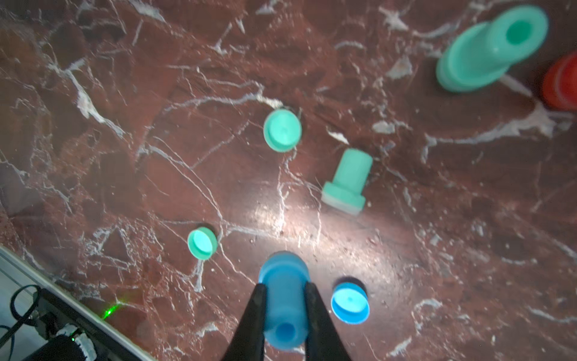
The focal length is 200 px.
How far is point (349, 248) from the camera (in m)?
0.148
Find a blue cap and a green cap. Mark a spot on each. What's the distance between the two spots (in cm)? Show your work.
Blue cap: pixel (349, 301), depth ≈ 15.3 cm
Green cap: pixel (283, 129), depth ≈ 14.3 cm
Difference across the image ≈ 12.9 cm
Depth difference = 15.3 − 14.3 = 1.0 cm
Total distance = √(difference across the image² + depth difference²) = √(12.9² + 1.0²) = 12.9 cm
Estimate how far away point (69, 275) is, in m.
0.270
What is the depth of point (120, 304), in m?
0.247
